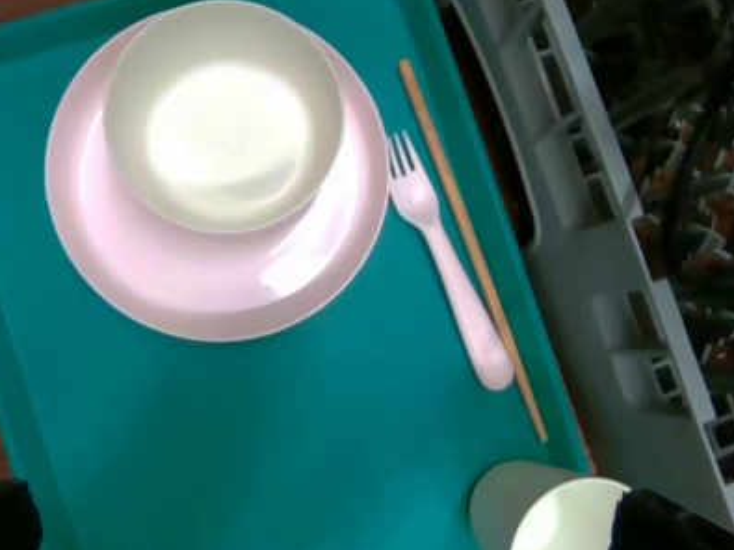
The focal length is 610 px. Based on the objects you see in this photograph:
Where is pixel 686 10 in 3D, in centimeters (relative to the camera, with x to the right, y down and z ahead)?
(19.1, -15.9, 38.1)

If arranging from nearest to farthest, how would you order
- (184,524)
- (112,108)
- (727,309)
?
1. (112,108)
2. (184,524)
3. (727,309)

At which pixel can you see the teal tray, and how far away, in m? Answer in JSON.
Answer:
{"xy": [196, 465], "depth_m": 0.330}

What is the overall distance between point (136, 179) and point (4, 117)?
0.300 feet

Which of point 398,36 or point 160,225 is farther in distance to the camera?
point 398,36

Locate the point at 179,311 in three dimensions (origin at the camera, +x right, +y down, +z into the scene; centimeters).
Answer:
(-10.4, 2.0, 32.8)

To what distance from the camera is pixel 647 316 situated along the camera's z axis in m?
0.286

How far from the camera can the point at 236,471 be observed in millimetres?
334

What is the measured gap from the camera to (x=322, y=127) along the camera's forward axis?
1.139 feet

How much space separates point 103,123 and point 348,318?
0.574 feet

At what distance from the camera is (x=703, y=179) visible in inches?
14.42

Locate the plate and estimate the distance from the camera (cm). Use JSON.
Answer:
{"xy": [196, 281], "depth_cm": 33.3}

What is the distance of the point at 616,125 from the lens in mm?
361

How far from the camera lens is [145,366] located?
33.1 cm

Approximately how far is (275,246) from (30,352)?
149 mm

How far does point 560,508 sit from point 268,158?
235mm

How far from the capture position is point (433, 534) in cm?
34.7

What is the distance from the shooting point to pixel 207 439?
0.332 meters

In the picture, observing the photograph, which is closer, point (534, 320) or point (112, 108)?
point (112, 108)
